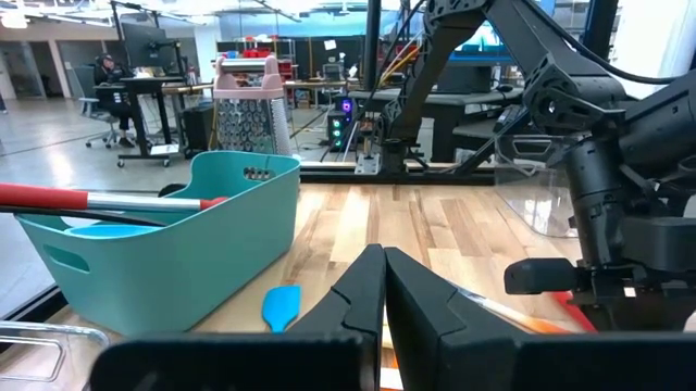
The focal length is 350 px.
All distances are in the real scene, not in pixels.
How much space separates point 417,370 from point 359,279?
22mm

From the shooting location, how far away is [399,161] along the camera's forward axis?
702 mm

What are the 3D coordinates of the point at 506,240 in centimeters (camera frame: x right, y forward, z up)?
(20.6, 46.6, -5.5)

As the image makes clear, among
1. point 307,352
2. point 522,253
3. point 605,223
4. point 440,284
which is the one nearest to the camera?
point 307,352

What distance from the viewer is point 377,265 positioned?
0.294ft

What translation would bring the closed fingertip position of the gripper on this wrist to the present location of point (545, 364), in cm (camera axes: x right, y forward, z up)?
(1.0, -7.4, 0.2)

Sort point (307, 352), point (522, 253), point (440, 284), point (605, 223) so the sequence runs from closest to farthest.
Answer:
point (307, 352)
point (440, 284)
point (605, 223)
point (522, 253)

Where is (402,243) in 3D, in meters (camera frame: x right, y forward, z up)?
(0.066, 0.451, -0.057)

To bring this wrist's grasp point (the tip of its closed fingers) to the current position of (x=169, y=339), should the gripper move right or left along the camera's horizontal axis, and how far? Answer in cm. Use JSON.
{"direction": "left", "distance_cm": 2.8}

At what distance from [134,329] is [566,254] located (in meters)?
0.47

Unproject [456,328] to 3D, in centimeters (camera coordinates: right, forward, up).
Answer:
(1.8, 5.9, -2.2)

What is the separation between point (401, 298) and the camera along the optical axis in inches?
3.22

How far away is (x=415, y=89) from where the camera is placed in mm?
604

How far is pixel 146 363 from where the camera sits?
1.39 inches

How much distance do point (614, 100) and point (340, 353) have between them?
0.34 m

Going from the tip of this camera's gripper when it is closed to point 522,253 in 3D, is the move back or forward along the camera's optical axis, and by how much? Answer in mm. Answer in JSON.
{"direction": "forward", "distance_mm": 329}

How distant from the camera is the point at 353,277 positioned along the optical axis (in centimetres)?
8.1

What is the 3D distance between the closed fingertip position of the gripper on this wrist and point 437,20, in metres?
0.50

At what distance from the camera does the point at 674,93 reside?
0.766 ft

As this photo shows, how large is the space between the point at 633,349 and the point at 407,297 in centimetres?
4.6

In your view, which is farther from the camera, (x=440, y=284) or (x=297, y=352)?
(x=440, y=284)

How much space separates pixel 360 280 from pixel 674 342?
5.4 cm

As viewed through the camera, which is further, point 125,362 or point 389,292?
point 389,292

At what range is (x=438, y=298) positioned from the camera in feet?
0.23

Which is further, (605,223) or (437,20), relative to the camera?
(437,20)

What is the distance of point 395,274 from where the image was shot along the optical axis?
0.287ft

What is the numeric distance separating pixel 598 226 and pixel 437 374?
26.4 cm
